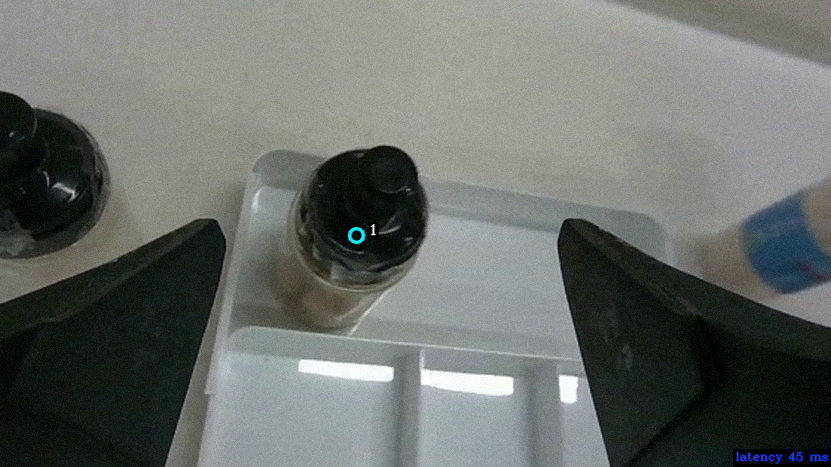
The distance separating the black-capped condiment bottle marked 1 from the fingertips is 9 cm.
